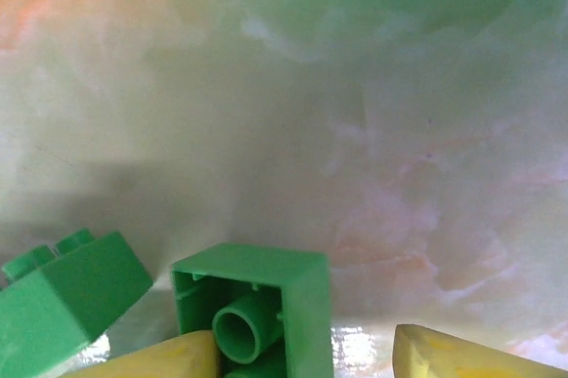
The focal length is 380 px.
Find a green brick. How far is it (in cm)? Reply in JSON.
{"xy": [61, 301], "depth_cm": 7.6}
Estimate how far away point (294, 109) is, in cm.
9.9
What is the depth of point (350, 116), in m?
0.099
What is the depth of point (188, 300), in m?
0.094
